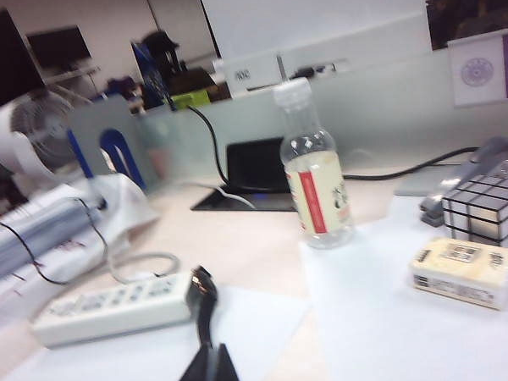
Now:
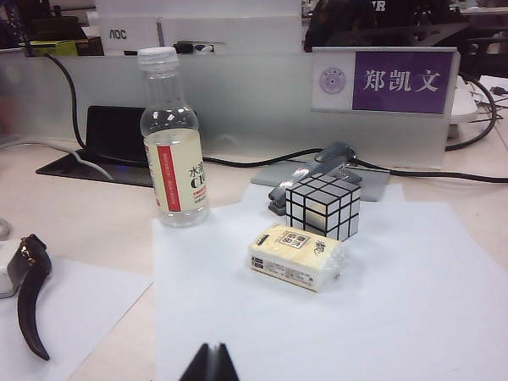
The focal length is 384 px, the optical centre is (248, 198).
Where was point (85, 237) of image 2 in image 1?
[241, 264]
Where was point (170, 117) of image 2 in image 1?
[307, 143]
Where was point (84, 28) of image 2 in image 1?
[211, 76]
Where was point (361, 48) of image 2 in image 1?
[507, 30]
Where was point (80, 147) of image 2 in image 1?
[223, 182]
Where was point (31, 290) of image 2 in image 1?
[205, 317]
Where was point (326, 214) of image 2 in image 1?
[498, 221]
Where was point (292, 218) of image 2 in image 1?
[454, 229]
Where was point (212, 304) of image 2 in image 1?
[378, 327]
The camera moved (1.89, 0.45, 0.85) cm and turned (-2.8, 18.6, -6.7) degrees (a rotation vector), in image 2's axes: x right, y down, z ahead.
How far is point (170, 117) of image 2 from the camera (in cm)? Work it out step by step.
In image 1: (307, 143)
Lens distortion: small
Without the rotation = (307, 143) rotated by (2.8, -18.6, 6.7) degrees = (189, 124)
Disparity in x = 189 - 170 = 19 px
Pixels from centre = 189 - 248 = -59 px
Depth = (focal length × move right - pixels from centre × move ahead) / disparity = (384 × 1.89 - (-59) × 0.85) / 19 = (725.76 - (-50.15)) / 19 = 775.91 / 19 = 40.8 cm
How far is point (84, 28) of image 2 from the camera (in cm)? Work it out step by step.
In image 1: (211, 76)
Lens distortion: small
Without the rotation = (211, 76) rotated by (2.8, -18.6, 6.7) degrees = (93, 32)
Disparity in x = 93 - 84 = 9 px, too small to triangulate
Estimated depth ≈ 99.6 cm
